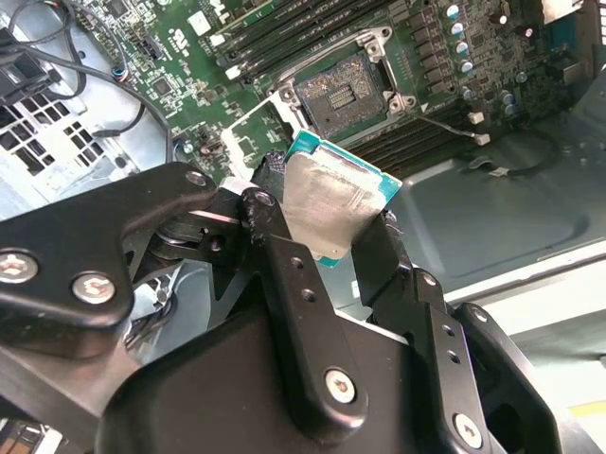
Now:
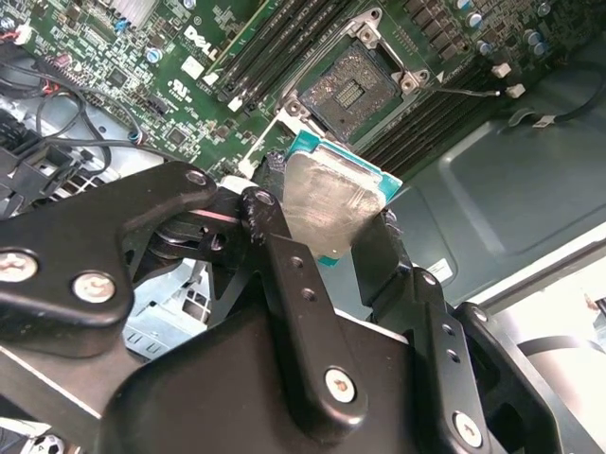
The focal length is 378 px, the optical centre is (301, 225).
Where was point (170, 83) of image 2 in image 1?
[172, 31]
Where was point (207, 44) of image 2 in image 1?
[221, 6]
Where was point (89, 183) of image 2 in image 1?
[51, 106]
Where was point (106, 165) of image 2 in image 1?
[76, 94]
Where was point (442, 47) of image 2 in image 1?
[433, 82]
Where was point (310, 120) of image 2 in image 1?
[298, 110]
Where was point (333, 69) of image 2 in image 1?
[334, 70]
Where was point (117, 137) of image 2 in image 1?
[98, 67]
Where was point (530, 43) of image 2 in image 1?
[504, 102]
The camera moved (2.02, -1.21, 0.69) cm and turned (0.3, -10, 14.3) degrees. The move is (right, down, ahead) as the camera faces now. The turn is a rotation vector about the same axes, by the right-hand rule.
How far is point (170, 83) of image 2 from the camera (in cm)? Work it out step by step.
Match in image 1: (172, 31)
Lens distortion: small
Corrected for the turn = (172, 31) rotated by (-0.3, 10, -14.3) degrees = (201, 71)
Parallax in x = 201 - 170 = 31 px
Pixels from centre = 201 - 301 = -100 px
Depth = (focal length * move right - pixels from centre * move ahead) / parallax = (378 * 2.02 - (-100) * 0.69) / 31 = (763.56 - (-69)) / 31 = 832.56 / 31 = 26.9 cm
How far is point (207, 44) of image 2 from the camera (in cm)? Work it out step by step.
Match in image 1: (221, 6)
Lens distortion: small
Corrected for the turn = (221, 6) rotated by (-0.3, 10, -14.3) degrees = (238, 33)
Parallax in x = 238 - 207 = 31 px
Pixels from centre = 238 - 301 = -63 px
Depth = (focal length * move right - pixels from centre * move ahead) / parallax = (378 * 2.02 - (-63) * 0.69) / 31 = (763.56 - (-43.47)) / 31 = 807.03 / 31 = 26.0 cm
